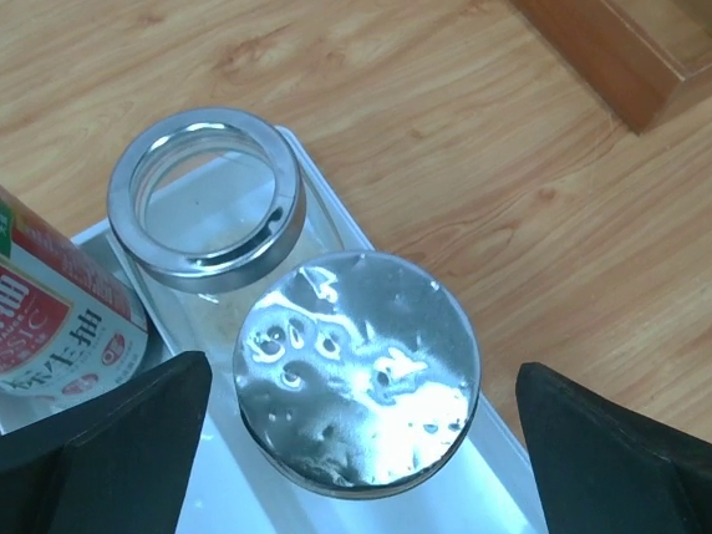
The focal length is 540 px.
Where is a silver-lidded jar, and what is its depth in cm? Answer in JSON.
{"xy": [219, 220], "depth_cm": 29.6}
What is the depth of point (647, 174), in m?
0.307
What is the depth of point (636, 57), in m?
0.286
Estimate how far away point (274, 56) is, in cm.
34.0
